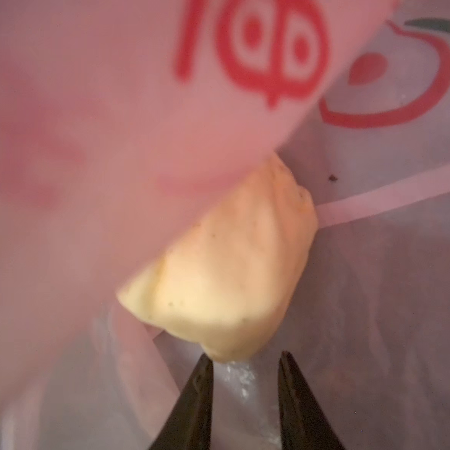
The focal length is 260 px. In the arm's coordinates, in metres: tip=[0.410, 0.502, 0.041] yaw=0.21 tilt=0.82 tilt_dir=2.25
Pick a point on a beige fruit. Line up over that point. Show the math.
Beige fruit: pixel (214, 292)
Going straight down, the gripper lands at: (254, 360)
Gap right in the picture ≈ 0.003 m
Gap up in the picture ≈ 0.026 m
Picture right, in the arm's axes = (cos(yaw), sin(yaw)) = (cos(0.21), sin(0.21)) = (0.978, 0.208)
Picture up, in the arm's axes = (-sin(yaw), cos(yaw)) = (-0.208, 0.978)
Move = gap right × picture right + gap up × picture up = 0.003 × (0.978, 0.208) + 0.026 × (-0.208, 0.978) = (-0.002, 0.026) m
Target = tip + move = (0.410, 0.502) + (-0.002, 0.026) = (0.408, 0.528) m
Distance to move = √((-0.002)² + 0.026²) = 0.026 m
Lined up before moving (within 0.02 m)? 0.026 ≥ 0.02, so no
